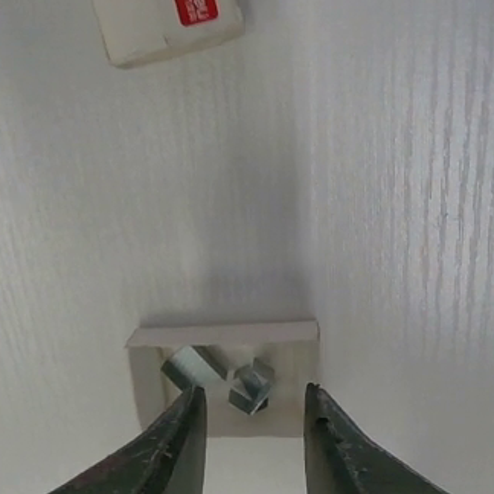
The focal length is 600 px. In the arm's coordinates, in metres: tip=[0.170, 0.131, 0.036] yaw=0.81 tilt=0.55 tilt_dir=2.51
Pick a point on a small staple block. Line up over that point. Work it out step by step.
Small staple block: pixel (195, 368)
Going straight down, the gripper lands at: (262, 363)
Offset right in the picture ≈ -0.019 m
Offset up in the picture ≈ -0.002 m
Picture right, in the arm's axes = (cos(yaw), sin(yaw)) = (cos(0.81), sin(0.81)) = (0.689, 0.724)
Picture up, in the arm's axes = (-sin(yaw), cos(yaw)) = (-0.724, 0.689)
Move = offset right · picture right + offset up · picture up = -0.019 · (0.689, 0.724) + (-0.002) · (-0.724, 0.689) = (-0.012, -0.015) m
Goal = tip + move = (0.170, 0.131) + (-0.012, -0.015) = (0.158, 0.116) m
Distance to move = √((-0.012)² + (-0.015)²) = 0.019 m
Lined up to begin with (within 0.02 m)? 0.019 < 0.02, so yes
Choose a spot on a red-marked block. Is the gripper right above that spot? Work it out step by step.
Red-marked block: pixel (165, 6)
Going straight down, the gripper lands at: (262, 363)
Offset right in the picture ≈ -0.020 m
Offset up in the picture ≈ 0.090 m
Picture right, in the arm's axes = (cos(yaw), sin(yaw)) = (cos(0.81), sin(0.81)) = (0.689, 0.724)
Picture up, in the arm's axes = (-sin(yaw), cos(yaw)) = (-0.724, 0.689)
Move = offset right · picture right + offset up · picture up = -0.020 · (0.689, 0.724) + 0.090 · (-0.724, 0.689) = (-0.079, 0.048) m
Goal = tip + move = (0.170, 0.131) + (-0.079, 0.048) = (0.091, 0.179) m
Distance to move = √((-0.079)² + 0.048²) = 0.092 m
Lined up (within 0.02 m)? 0.092 ≥ 0.02, so no
